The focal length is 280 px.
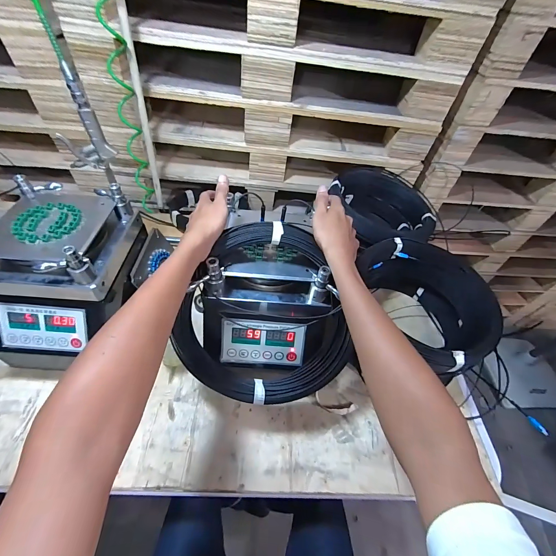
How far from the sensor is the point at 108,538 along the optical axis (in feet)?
3.212

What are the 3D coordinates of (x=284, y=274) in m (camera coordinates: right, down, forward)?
(0.012, -0.006, 0.481)

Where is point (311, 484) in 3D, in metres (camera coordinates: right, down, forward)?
(0.061, 0.377, 0.511)

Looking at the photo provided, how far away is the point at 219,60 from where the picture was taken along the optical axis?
0.891m

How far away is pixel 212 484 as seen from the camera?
1.634ft

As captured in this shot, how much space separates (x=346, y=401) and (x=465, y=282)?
367 mm

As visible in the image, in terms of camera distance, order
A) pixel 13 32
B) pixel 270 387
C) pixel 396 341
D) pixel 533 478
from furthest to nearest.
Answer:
pixel 533 478, pixel 13 32, pixel 270 387, pixel 396 341

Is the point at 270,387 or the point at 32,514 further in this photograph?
the point at 270,387

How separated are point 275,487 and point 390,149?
966mm

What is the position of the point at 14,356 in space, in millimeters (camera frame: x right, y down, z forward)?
(-548, 163, 577)

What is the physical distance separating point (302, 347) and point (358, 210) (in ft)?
2.252

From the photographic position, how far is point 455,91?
0.763m

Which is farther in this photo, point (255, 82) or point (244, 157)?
point (244, 157)

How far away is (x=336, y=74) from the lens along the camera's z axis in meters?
0.910

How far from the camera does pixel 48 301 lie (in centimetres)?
48.1

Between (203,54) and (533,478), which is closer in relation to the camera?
(203,54)

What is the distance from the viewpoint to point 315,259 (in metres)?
0.444

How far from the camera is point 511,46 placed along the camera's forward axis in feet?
2.258

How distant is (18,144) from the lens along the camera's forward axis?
1050 millimetres

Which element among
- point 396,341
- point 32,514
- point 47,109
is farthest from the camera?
point 47,109

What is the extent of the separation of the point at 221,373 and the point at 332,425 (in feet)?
0.860

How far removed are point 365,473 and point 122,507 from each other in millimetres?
1022

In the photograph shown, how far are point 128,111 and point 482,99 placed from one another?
994mm
